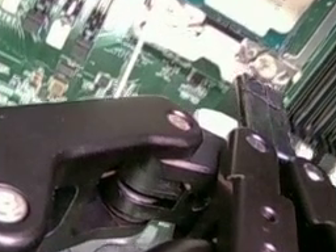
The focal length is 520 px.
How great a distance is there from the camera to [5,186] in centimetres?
7.6

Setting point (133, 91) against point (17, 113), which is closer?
point (17, 113)

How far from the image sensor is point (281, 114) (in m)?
0.15

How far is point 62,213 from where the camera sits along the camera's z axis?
102mm

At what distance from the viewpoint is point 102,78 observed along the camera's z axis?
0.23 m

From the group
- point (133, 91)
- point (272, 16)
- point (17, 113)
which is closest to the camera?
point (17, 113)

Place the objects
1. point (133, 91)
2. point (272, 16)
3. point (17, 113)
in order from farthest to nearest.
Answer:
1. point (133, 91)
2. point (272, 16)
3. point (17, 113)

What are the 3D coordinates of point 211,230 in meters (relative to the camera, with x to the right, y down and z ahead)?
(0.009, 0.020, 0.099)

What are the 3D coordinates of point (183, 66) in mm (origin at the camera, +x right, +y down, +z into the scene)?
(7, -26, 227)

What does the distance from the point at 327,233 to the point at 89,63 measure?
15.2cm

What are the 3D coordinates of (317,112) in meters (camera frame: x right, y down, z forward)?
(0.068, -0.006, 0.231)

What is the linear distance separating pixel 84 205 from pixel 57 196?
10mm

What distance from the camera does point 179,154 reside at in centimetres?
11.1

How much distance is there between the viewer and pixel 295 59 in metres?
0.22

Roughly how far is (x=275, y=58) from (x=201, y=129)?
0.11 metres

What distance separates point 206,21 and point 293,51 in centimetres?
3.9

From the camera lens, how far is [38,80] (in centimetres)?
23.4

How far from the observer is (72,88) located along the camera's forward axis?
23.6cm

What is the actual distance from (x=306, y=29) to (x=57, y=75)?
0.11m

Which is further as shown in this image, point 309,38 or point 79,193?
point 309,38

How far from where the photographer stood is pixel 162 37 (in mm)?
216
